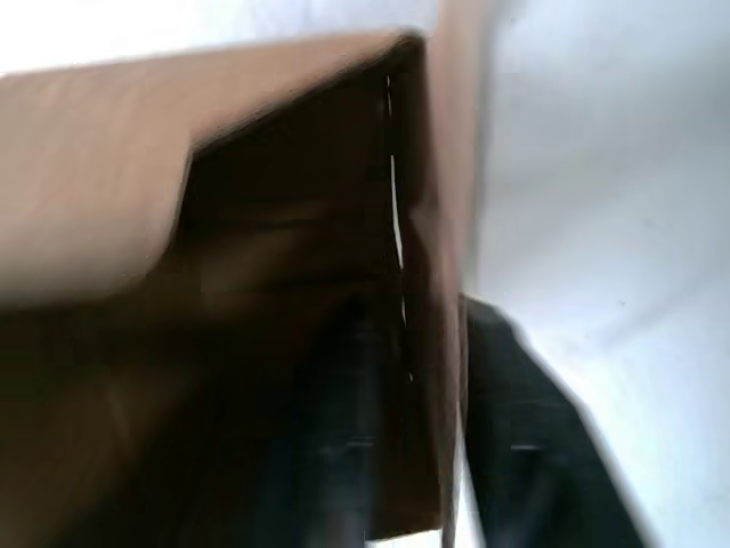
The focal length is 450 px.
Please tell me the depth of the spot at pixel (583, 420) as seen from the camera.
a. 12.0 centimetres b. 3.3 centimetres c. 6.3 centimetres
c. 6.3 centimetres
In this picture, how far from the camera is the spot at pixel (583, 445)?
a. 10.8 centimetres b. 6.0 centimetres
b. 6.0 centimetres
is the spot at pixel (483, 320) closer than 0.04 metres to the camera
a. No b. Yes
a. No
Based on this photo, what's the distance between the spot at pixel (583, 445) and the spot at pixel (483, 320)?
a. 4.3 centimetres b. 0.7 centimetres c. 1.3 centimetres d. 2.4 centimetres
d. 2.4 centimetres
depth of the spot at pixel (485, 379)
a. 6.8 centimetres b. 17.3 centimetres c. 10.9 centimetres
a. 6.8 centimetres
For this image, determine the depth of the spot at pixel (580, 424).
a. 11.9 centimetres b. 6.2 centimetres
b. 6.2 centimetres
